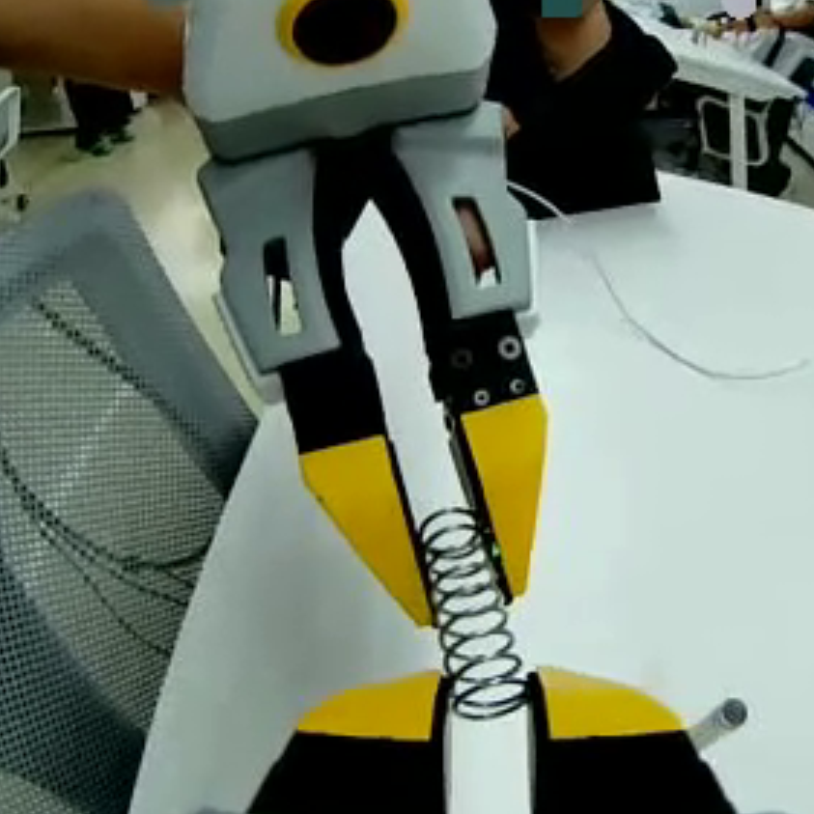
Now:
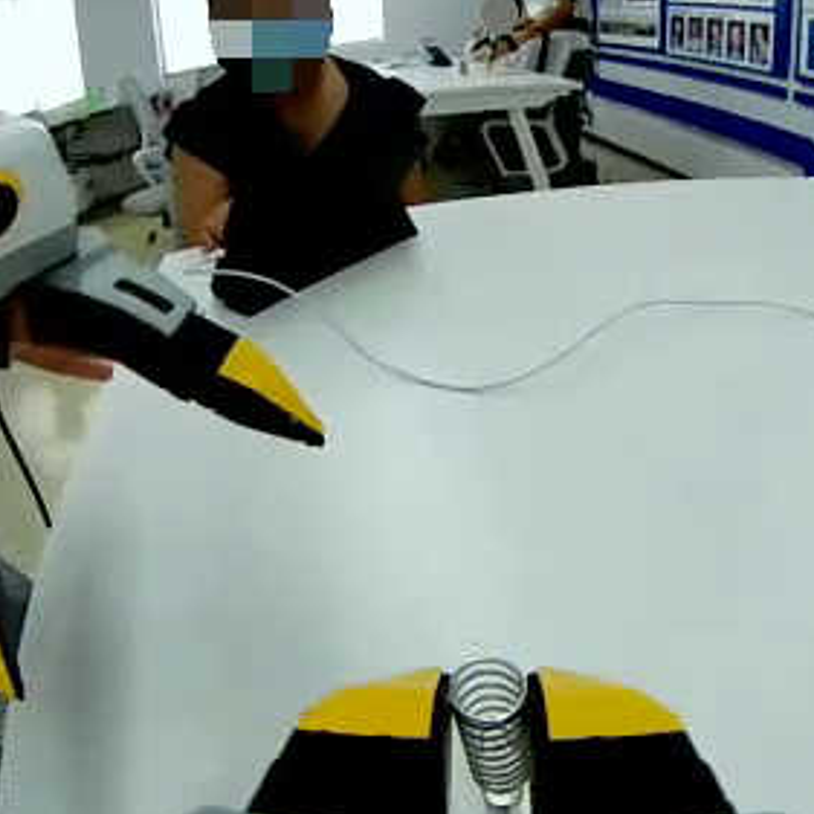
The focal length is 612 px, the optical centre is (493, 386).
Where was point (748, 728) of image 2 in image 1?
out of view
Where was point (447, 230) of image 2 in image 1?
[689, 207]
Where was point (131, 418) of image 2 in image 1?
[378, 290]
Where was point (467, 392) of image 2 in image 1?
[701, 374]
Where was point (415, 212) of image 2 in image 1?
[662, 179]
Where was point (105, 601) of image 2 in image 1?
hidden
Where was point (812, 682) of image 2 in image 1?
out of view
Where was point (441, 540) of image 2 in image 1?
[668, 499]
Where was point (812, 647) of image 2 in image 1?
out of view
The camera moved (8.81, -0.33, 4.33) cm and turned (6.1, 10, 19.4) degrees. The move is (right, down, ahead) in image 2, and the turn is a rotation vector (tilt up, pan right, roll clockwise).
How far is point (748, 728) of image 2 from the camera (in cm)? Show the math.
In image 1: out of view, so can't triangulate
Depth: about 19.9 cm
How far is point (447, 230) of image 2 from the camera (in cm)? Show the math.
In image 1: (689, 207)
Lens distortion: too large to triangulate
Depth: about 66.5 cm
